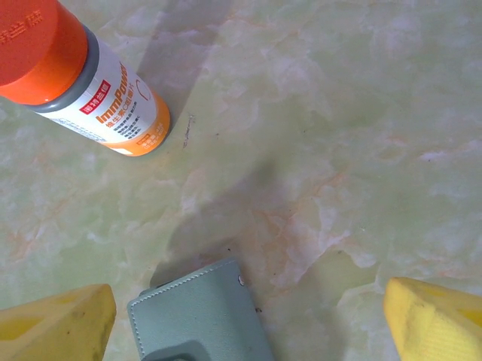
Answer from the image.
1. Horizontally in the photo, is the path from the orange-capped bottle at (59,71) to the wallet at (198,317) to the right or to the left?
Right
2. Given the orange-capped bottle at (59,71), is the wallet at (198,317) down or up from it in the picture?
Down
